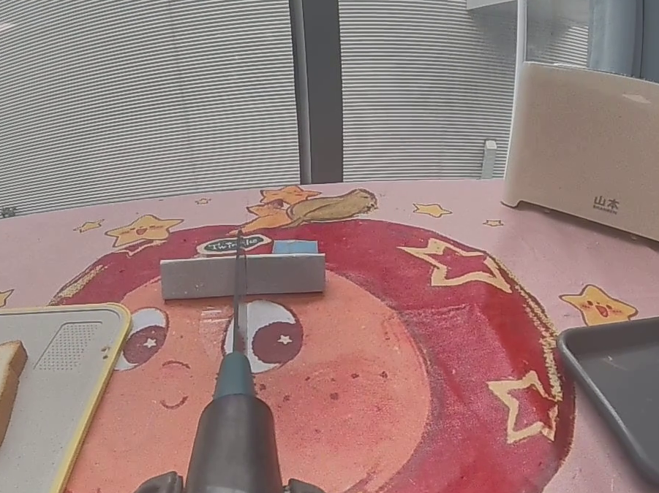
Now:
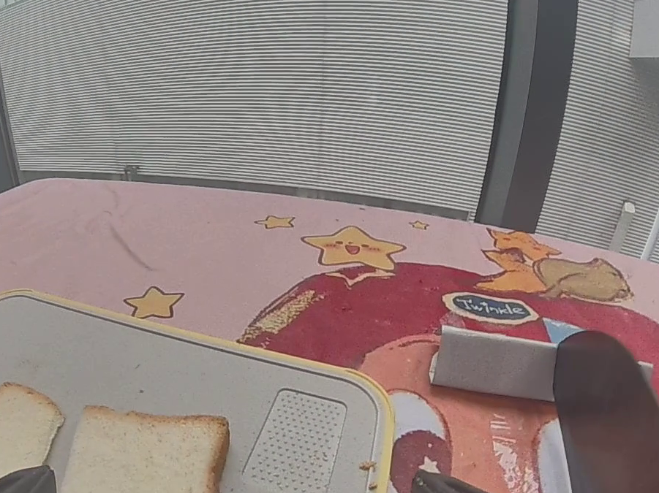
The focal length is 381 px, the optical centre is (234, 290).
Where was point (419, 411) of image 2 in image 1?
[153, 316]
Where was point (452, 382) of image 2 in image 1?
[176, 295]
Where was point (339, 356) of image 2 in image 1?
[108, 298]
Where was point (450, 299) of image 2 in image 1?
[202, 246]
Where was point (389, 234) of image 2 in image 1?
[175, 213]
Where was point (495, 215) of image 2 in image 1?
[308, 178]
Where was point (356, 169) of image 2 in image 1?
[188, 166]
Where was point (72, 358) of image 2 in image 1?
out of view
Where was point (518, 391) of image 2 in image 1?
[223, 288]
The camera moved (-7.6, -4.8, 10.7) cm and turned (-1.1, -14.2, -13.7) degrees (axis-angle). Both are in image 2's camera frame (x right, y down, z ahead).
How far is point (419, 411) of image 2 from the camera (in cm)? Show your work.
In image 1: (153, 316)
Lens distortion: too large to triangulate
Depth ~ 15.6 cm
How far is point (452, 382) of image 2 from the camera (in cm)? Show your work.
In image 1: (176, 295)
Lens distortion: too large to triangulate
Depth ~ 16.4 cm
